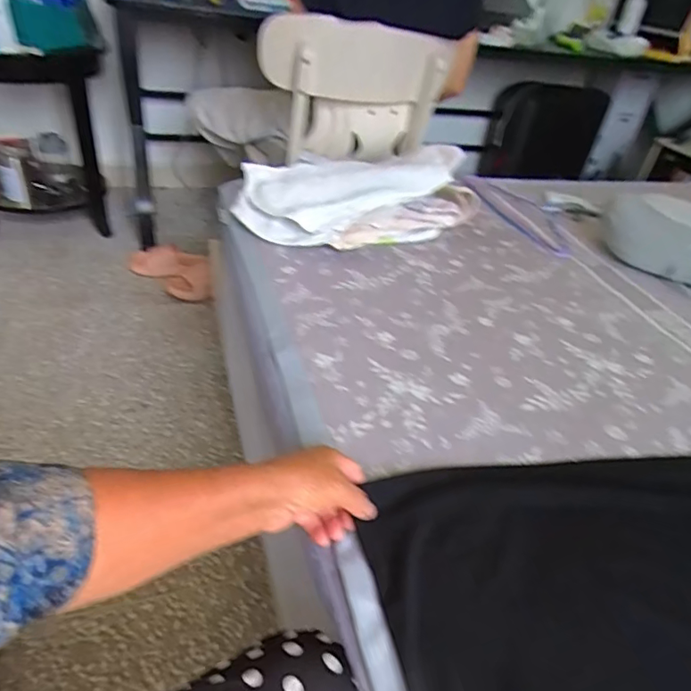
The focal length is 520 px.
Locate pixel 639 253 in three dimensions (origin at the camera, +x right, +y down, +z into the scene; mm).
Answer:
(568, -177, 1003)

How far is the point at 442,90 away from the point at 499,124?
1.206m

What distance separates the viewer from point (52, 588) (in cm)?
31.5

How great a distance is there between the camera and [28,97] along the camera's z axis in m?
1.510

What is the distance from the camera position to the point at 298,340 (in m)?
0.712

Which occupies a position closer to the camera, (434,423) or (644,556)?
(644,556)

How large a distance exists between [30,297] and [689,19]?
234.9 centimetres

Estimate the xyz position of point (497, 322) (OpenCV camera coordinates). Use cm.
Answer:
(23.1, -3.5, 79.3)

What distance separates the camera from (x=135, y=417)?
122.0 cm

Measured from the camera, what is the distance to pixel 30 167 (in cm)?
174.9

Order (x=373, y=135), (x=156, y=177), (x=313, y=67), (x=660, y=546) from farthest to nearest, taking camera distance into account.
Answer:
(x=156, y=177) > (x=373, y=135) > (x=313, y=67) > (x=660, y=546)

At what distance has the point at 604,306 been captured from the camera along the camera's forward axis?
87.2 centimetres

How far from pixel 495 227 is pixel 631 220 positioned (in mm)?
257

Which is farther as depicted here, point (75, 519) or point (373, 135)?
point (373, 135)

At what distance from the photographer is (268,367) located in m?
0.682

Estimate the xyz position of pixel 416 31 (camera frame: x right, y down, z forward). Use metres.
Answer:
(0.150, -0.661, 1.095)

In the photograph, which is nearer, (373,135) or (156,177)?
(373,135)

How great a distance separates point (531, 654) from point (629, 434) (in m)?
0.309

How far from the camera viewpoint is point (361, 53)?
1.061 metres

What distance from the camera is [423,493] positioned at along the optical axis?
0.506 metres

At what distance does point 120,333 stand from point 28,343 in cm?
22.8

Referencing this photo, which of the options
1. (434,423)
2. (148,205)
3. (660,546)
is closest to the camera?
(660,546)

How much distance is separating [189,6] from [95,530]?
153.1 cm
